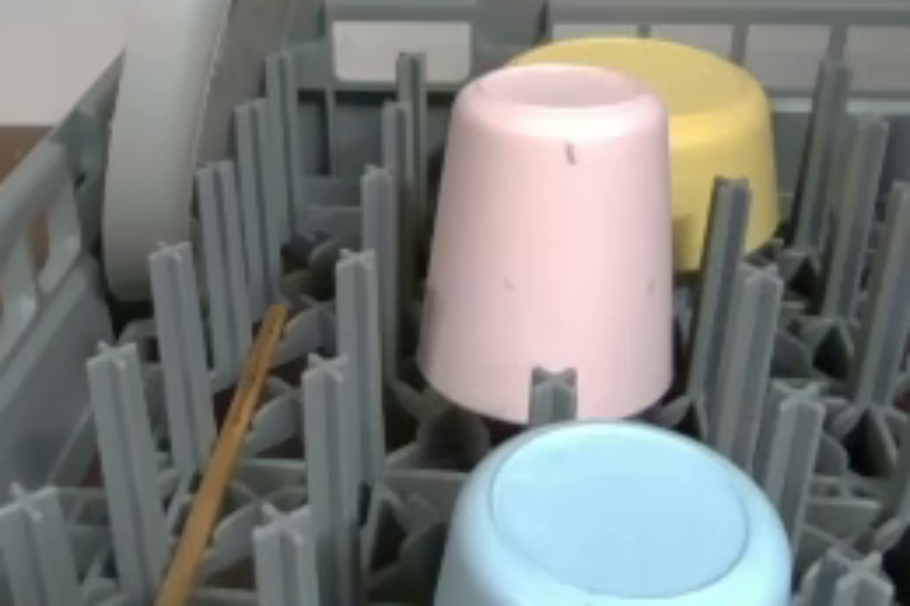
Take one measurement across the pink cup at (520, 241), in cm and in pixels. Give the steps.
True size ≈ 6.4 cm
Endpoints: (432, 241), (670, 241)
Apparent size = 670 − 432 = 238 px
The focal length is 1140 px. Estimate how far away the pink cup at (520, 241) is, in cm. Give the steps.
Depth = focal length × true size / apparent size = 1140 × 6.4 / 238 = 30.7 cm
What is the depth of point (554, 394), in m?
0.264
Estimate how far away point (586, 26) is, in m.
0.494
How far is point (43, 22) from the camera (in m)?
0.624
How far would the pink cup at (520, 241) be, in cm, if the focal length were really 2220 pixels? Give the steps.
Depth = focal length × true size / apparent size = 2220 × 6.4 / 238 = 59.7 cm
